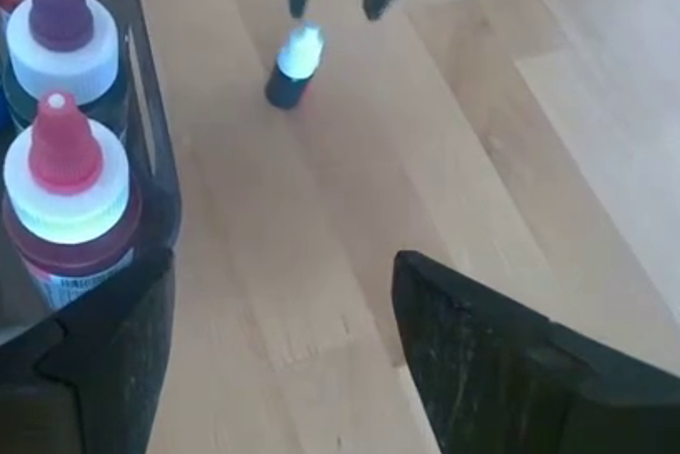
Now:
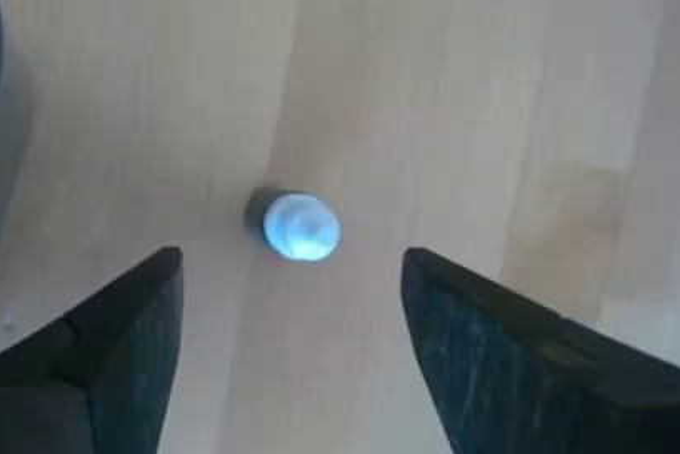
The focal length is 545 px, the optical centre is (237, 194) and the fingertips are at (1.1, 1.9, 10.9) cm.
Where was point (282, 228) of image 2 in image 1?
[287, 56]
